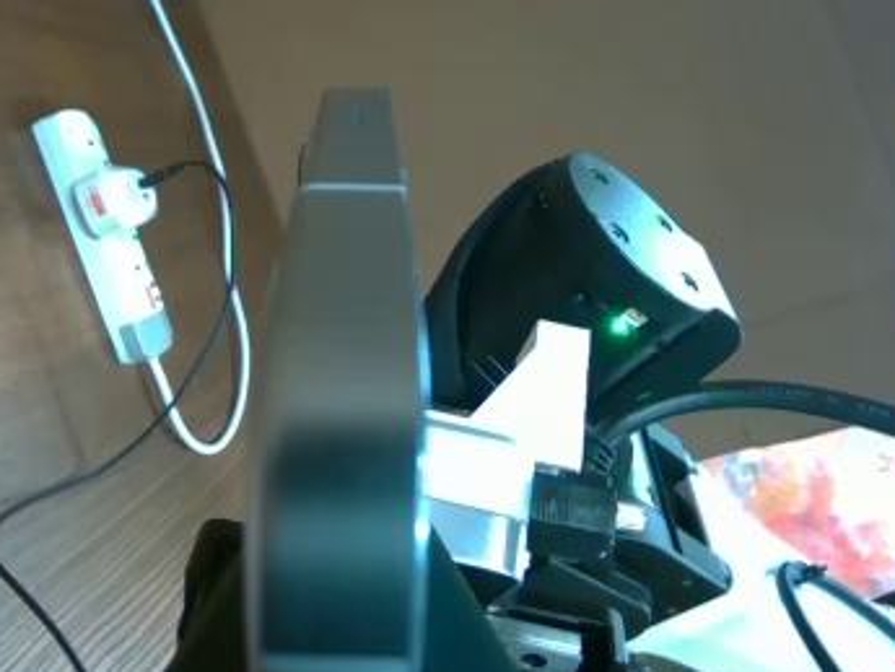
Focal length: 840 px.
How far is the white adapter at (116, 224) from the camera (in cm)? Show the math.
True span ≈ 20.4 cm
Endpoints: (72, 109), (165, 352)
Span in the image = sqrt((165 - 72)^2 + (352 - 109)^2) = 260 px
Depth = focal length * true span / span in the image = 840 * 20.4 / 260 = 65.9 cm
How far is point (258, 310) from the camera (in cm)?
89.3
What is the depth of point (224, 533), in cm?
19.6
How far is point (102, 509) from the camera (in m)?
0.578
